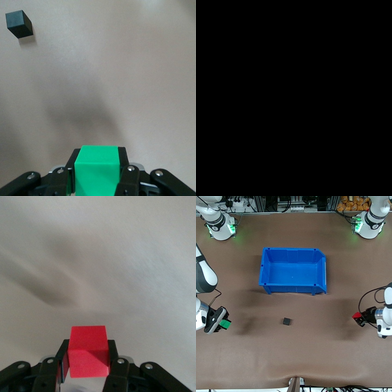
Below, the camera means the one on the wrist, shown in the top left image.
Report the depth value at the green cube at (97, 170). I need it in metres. Maybe 0.118 m.
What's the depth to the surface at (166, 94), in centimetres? I'd estimate 29.2 cm.
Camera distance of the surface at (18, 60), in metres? It's about 0.342 m away.
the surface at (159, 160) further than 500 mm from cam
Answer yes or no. No.
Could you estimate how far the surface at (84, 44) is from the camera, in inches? The surface at (84, 44) sits about 13.2 in away.
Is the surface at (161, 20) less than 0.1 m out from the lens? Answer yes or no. No.
